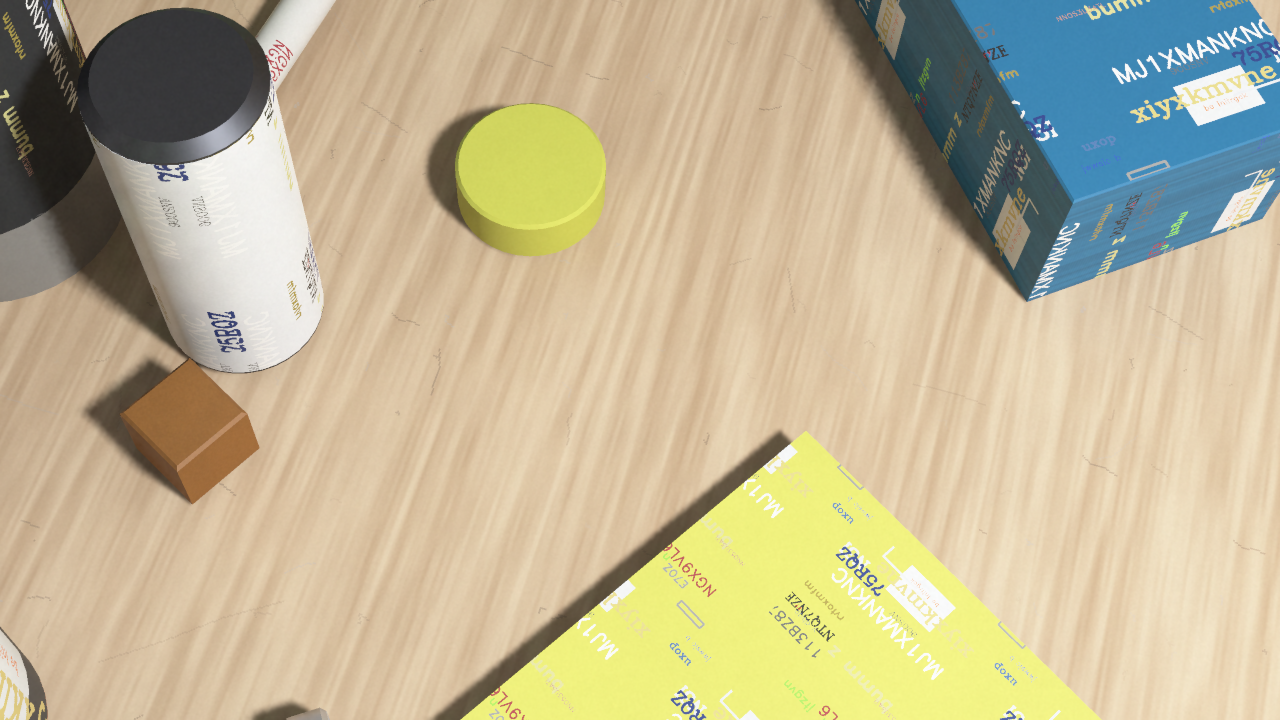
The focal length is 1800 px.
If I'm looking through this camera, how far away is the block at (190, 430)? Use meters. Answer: 0.563
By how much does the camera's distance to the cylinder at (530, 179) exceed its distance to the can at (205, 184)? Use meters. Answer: 0.120
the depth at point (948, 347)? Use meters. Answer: 0.619
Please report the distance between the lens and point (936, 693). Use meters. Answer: 0.548
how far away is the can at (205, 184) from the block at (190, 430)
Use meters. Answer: 0.097
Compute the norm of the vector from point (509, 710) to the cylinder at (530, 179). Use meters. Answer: 0.185
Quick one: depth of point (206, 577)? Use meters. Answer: 0.571
